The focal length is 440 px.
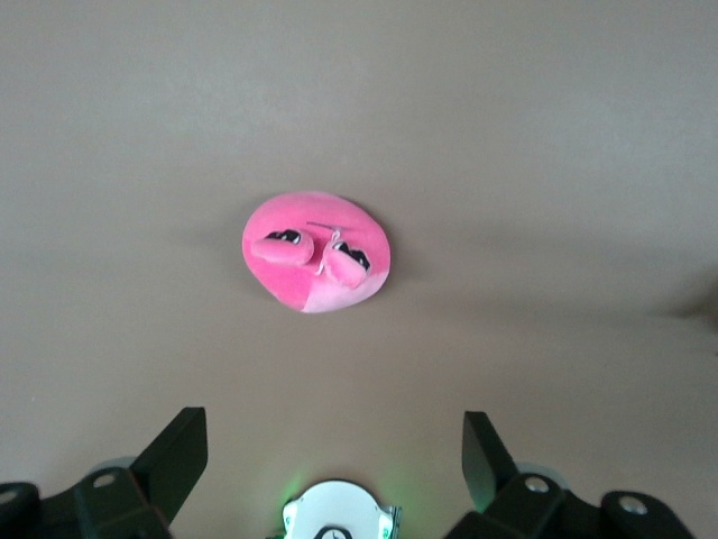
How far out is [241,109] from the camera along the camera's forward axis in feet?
1.907

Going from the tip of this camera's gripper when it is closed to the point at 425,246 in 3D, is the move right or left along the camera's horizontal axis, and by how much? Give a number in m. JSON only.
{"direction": "right", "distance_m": 0.099}

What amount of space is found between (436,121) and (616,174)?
0.249m

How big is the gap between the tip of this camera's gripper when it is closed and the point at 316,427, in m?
0.558

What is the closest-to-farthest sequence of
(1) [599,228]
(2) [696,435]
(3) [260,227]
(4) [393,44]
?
1. (3) [260,227]
2. (4) [393,44]
3. (1) [599,228]
4. (2) [696,435]

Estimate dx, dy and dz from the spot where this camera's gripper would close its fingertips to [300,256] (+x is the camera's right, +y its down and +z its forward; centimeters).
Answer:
(-5.1, -8.0, 26.9)

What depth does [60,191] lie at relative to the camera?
0.623m

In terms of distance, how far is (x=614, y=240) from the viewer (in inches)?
23.41

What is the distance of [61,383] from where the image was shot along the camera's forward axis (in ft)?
2.299

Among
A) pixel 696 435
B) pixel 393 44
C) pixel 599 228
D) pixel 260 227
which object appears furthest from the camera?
pixel 696 435

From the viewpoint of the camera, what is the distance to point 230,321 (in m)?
0.656

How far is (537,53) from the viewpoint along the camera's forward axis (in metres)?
0.544

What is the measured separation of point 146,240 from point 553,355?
2.040ft

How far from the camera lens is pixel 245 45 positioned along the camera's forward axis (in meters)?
0.561

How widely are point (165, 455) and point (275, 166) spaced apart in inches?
20.52

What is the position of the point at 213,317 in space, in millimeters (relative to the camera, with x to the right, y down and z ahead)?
(-225, 65, 656)

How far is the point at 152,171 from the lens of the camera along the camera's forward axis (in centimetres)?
60.8

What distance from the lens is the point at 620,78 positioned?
1.790 feet

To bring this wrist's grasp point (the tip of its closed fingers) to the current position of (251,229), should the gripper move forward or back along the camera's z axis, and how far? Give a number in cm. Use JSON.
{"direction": "forward", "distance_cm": 37.1}

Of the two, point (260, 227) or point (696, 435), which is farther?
point (696, 435)

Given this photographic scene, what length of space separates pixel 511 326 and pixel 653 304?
201 millimetres

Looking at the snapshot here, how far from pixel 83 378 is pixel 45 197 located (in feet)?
0.950

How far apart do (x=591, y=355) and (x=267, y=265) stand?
48.4 cm

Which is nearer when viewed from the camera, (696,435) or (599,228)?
(599,228)

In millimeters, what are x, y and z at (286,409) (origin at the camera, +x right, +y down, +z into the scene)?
(-119, 213, 685)

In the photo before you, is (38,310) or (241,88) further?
(38,310)

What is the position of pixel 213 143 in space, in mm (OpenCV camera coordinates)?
(-204, -180, 594)
